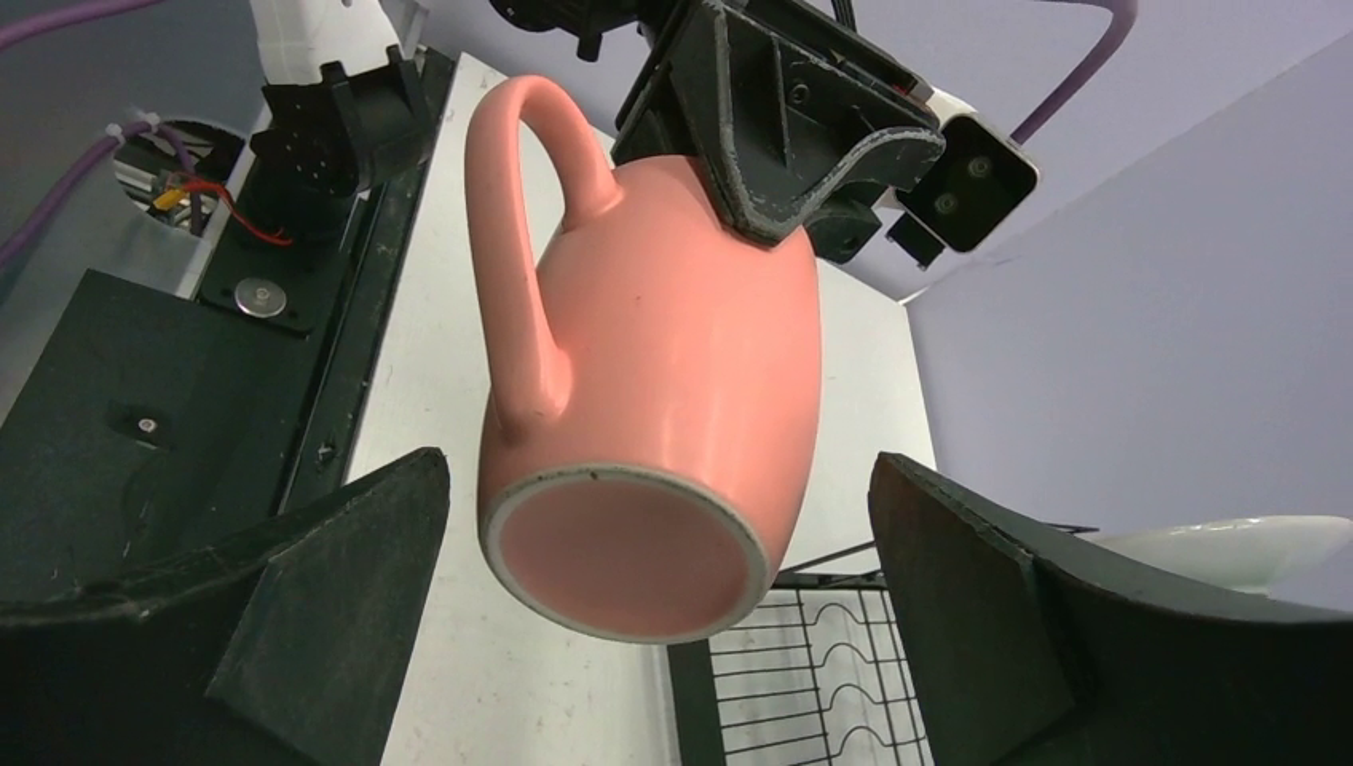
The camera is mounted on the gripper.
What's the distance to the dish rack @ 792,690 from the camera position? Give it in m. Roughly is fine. Depth: 0.61 m.
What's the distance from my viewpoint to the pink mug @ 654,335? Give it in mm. 133 mm, roughly.
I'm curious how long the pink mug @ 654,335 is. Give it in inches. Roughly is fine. 5 in end to end.
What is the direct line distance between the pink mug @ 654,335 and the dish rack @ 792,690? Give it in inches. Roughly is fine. Looks like 22 in.
